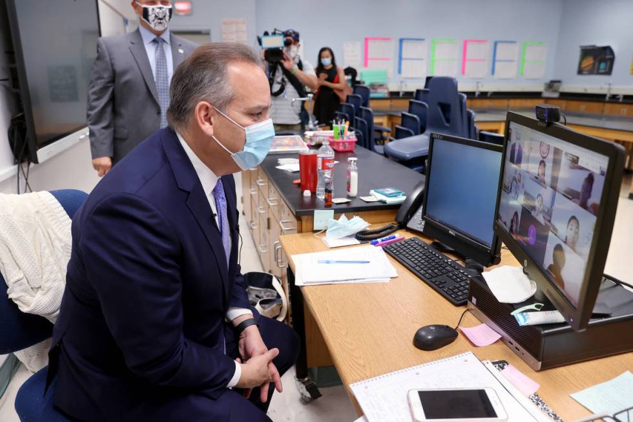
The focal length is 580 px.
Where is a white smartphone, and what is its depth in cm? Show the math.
Pixel: (456, 406)
Opposite edges: (409, 404), (502, 407)
Apparent size = sqrt((502 - 409)**2 + (407 - 404)**2) = 93 px
Physical size ~ 16.3 cm
Distance = focal length * physical size / apparent size = 580 * 16.3 / 93 = 101.7 cm
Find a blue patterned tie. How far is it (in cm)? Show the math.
Pixel: (162, 81)
Opposite edges: (159, 37), (165, 126)
Apparent size = sqrt((165 - 159)**2 + (126 - 37)**2) = 89 px
Physical size ~ 36.9 cm
Distance = focal length * physical size / apparent size = 580 * 36.9 / 89 = 240.5 cm
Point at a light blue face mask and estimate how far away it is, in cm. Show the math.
Pixel: (252, 143)
Opposite edges: (238, 165), (268, 119)
Apparent size = sqrt((268 - 238)**2 + (165 - 119)**2) = 55 px
Physical size ~ 12.3 cm
Distance = focal length * physical size / apparent size = 580 * 12.3 / 55 = 129.7 cm
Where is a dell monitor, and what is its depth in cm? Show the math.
Pixel: (558, 209)
Opposite edges: (546, 123), (575, 329)
Apparent size = sqrt((575 - 546)**2 + (329 - 123)**2) = 208 px
Physical size ~ 37.5 cm
Distance = focal length * physical size / apparent size = 580 * 37.5 / 208 = 104.6 cm
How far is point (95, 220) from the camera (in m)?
1.075
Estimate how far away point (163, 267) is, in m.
1.106
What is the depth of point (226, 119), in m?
1.225
